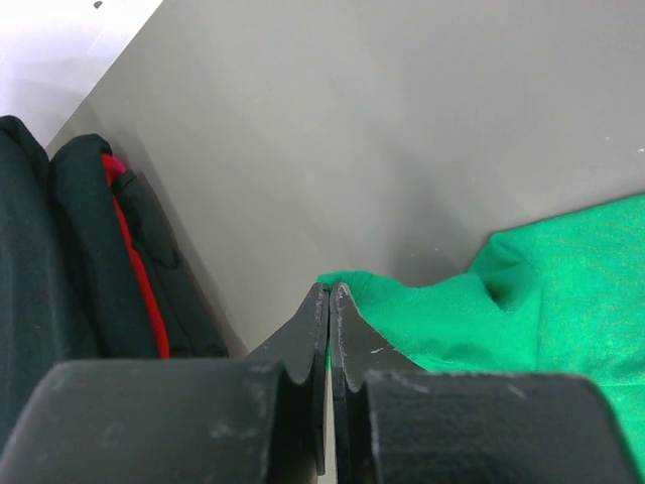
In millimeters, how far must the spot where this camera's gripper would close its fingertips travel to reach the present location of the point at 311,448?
86

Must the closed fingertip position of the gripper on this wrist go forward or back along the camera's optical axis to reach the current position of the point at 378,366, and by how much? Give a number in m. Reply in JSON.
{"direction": "back", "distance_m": 0.073}

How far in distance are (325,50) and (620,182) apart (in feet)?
0.599

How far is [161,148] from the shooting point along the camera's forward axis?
308mm

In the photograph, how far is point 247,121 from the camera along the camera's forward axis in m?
0.276

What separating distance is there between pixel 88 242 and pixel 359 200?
0.557 feet

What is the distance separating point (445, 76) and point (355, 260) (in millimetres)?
122

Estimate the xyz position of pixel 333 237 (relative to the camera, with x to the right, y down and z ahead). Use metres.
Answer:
(0.004, -0.003, 0.261)

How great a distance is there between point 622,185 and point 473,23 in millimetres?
116

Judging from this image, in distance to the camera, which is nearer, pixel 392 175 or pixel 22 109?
pixel 392 175

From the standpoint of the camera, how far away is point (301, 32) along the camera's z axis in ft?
0.828

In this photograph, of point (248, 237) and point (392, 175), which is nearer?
point (392, 175)

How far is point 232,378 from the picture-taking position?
0.109ft

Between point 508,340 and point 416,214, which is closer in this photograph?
point 508,340

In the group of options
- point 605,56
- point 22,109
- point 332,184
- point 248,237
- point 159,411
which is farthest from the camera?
point 22,109

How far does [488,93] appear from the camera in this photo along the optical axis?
0.707 ft

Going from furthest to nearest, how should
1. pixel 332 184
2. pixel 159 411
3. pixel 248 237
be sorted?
pixel 248 237
pixel 332 184
pixel 159 411

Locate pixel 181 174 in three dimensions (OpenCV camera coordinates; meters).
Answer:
(-0.113, -0.052, 0.303)

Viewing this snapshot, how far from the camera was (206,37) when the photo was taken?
28.0 cm

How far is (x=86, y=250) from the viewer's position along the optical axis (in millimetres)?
237

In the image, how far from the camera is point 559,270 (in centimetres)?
21.1

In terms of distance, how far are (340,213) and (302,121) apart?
66mm

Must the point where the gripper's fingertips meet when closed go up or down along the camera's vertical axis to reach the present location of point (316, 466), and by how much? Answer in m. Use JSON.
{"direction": "down", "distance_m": 0.025}

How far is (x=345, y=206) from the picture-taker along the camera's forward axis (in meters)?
0.255

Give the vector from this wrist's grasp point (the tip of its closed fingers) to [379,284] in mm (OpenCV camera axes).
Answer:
(30, 6, 88)

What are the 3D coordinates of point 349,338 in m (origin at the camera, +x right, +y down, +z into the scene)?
(0.005, 0.022, 0.092)

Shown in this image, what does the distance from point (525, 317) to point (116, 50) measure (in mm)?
349
